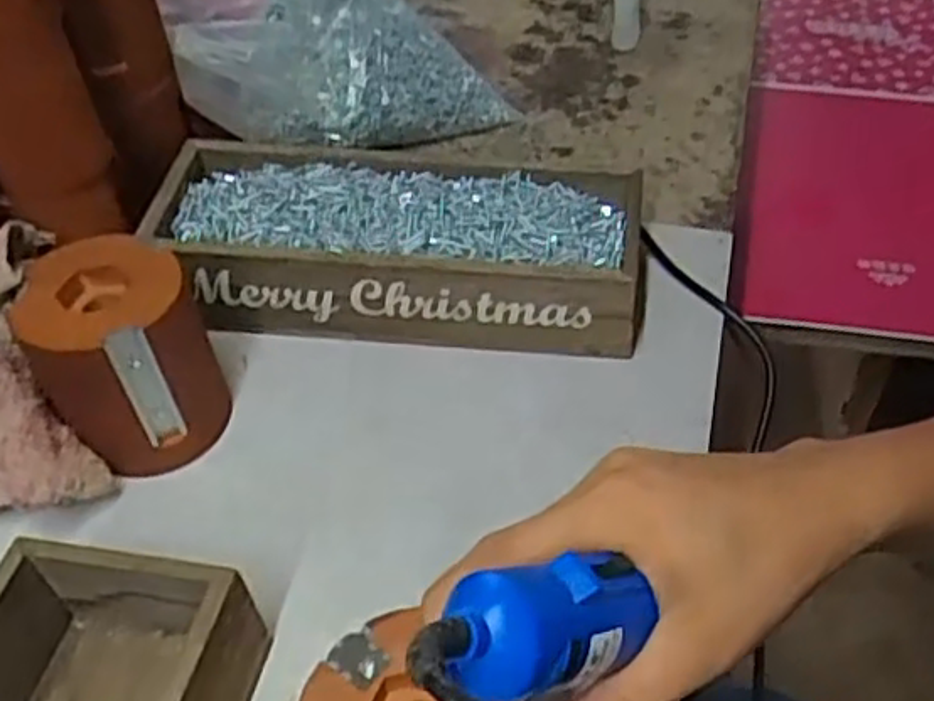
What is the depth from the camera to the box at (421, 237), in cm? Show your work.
Edge pixels: (139, 230), (640, 265)
True size parallel to the image plane ≈ 30.0 cm
Size in the image = √((640 - 139)² + (265 - 230)²) = 502 px
Focal length ≈ 990 px
Distance from the camera = focal length × true size / size in the image = 990 × 30.0 / 502 = 59.2 cm
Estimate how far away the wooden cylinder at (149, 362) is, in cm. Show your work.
Edge pixels: (73, 241), (165, 472)
True size parallel to the image plane ≈ 12.7 cm
Size in the image = √((165 - 73)² + (472 - 241)²) = 249 px
Distance from the camera = focal length × true size / size in the image = 990 × 12.7 / 249 = 50.5 cm
